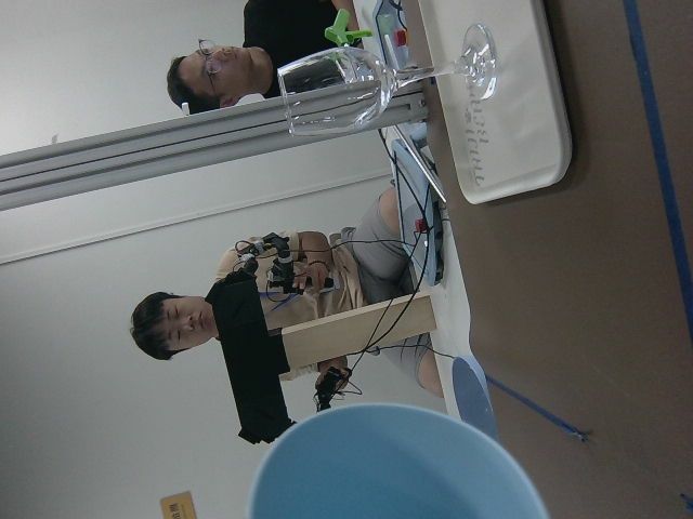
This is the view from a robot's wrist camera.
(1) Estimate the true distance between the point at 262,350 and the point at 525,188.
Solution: 94 cm.
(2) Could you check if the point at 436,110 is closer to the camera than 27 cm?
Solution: No.
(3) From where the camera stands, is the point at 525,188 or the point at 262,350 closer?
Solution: The point at 525,188.
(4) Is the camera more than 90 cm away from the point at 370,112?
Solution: No.
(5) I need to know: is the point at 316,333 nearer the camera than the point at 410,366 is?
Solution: Yes.
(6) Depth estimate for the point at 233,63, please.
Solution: 153 cm.
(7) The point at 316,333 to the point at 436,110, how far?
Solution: 77 cm.
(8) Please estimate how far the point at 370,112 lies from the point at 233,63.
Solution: 121 cm.
